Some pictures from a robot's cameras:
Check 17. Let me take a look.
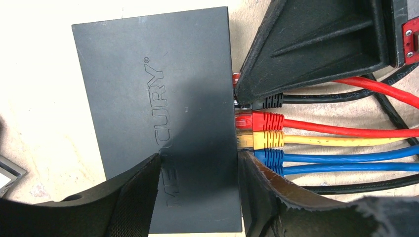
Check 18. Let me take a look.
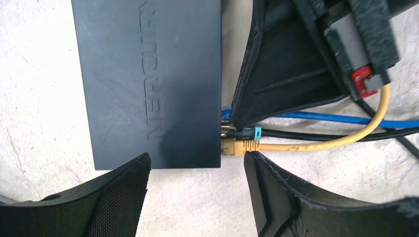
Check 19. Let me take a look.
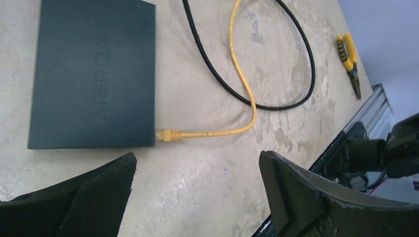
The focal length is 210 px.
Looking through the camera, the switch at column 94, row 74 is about 0.19 meters away.
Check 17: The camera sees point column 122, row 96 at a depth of 0.14 meters.
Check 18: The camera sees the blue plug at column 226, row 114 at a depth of 0.17 meters.
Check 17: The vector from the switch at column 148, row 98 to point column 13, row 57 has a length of 0.12 meters.
